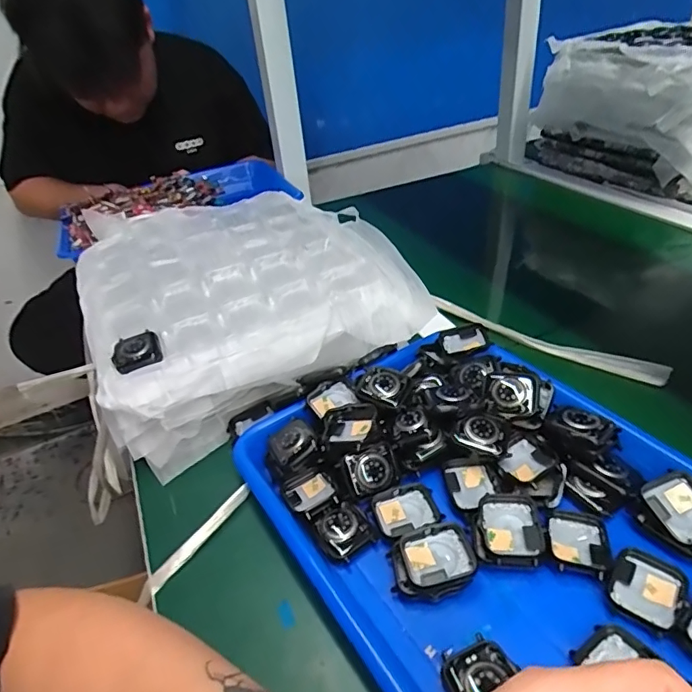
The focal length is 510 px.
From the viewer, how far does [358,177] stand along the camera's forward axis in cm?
157.8

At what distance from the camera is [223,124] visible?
40.30 inches

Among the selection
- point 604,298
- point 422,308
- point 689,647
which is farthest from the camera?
point 604,298

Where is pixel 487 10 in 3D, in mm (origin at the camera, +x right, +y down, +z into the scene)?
(353, -839, 1266)

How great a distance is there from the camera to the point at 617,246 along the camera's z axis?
816mm

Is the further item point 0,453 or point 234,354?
point 0,453

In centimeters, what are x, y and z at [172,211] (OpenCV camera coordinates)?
(-22.0, -17.0, 64.1)

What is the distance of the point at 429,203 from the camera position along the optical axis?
37.89 inches

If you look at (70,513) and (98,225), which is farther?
(70,513)

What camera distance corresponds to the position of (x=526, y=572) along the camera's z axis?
31.2 cm

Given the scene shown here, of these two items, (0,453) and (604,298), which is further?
(0,453)

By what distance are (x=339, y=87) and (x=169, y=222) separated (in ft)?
2.589

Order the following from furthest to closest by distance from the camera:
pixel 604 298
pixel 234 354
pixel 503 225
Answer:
pixel 503 225 → pixel 604 298 → pixel 234 354

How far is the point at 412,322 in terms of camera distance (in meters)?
0.470

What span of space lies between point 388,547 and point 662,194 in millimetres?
680

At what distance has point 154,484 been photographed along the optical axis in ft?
1.342

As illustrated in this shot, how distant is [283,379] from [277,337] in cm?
3.6

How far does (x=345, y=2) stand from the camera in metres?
0.963

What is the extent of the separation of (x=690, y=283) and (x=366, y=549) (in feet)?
2.013

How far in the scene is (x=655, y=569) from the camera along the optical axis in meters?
0.305

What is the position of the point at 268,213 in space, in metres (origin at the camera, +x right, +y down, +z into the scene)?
(-0.096, -0.163, 0.626)

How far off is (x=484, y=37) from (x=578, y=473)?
1.336 m

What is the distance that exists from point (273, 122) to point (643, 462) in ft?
2.081
